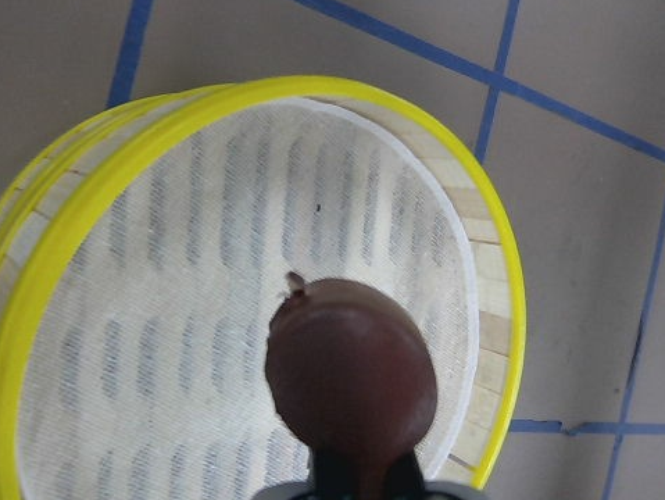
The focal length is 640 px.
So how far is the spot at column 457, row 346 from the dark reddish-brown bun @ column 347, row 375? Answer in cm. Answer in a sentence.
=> The dark reddish-brown bun @ column 347, row 375 lies at a distance from the spot at column 457, row 346 of about 19.5 centimeters.
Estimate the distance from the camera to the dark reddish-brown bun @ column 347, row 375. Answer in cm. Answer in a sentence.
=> From where the picture was taken, the dark reddish-brown bun @ column 347, row 375 is about 12.8 centimeters away.
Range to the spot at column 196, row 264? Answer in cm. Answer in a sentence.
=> Along the camera's viewing axis, the spot at column 196, row 264 is 24.4 centimeters out.
